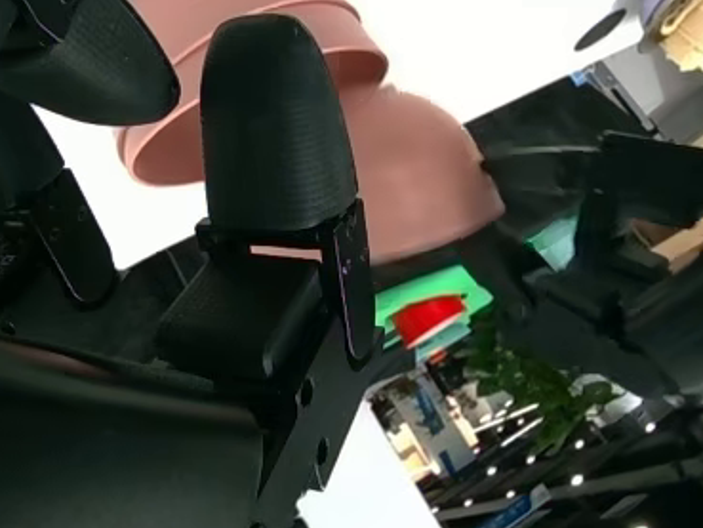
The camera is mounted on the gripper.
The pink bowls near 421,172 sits one foot from the camera.
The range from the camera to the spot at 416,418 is nineteen feet.
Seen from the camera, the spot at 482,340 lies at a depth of fourteen feet.
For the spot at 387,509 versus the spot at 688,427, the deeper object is the spot at 688,427.
